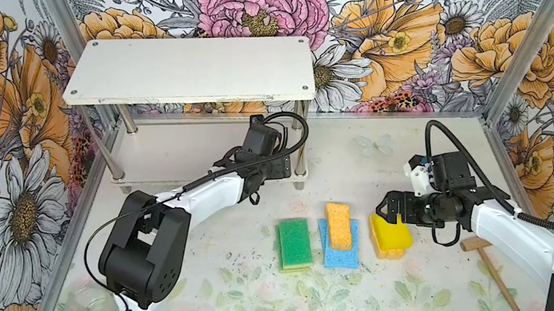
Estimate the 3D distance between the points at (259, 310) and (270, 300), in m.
0.031
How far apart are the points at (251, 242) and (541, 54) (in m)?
0.906
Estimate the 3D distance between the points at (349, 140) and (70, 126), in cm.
77.1
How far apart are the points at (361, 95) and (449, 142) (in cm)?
60.2
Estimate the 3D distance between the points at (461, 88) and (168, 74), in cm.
87.1
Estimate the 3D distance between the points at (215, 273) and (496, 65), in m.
0.964
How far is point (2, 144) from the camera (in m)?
0.805
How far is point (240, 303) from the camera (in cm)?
87.2
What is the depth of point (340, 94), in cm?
123.4
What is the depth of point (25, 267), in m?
0.866
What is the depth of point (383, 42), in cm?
109.2
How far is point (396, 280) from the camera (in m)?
0.906
